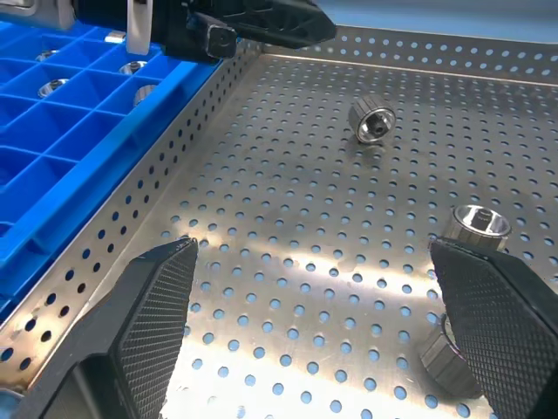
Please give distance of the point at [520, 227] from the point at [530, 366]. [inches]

I get 9.4 inches.

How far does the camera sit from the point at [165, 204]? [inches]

11.3 inches, roughly.

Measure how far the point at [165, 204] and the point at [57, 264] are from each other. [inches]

I get 4.0 inches.

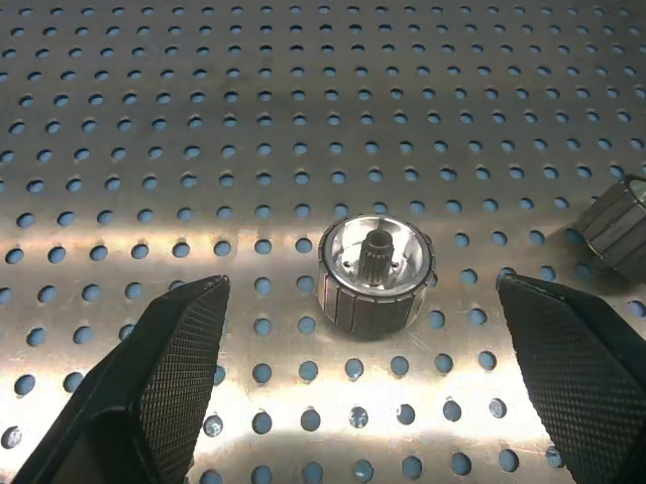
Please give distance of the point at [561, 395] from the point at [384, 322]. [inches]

I get 3.3 inches.

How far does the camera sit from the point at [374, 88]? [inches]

9.6 inches, roughly.

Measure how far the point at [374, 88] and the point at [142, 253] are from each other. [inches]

I get 6.5 inches.

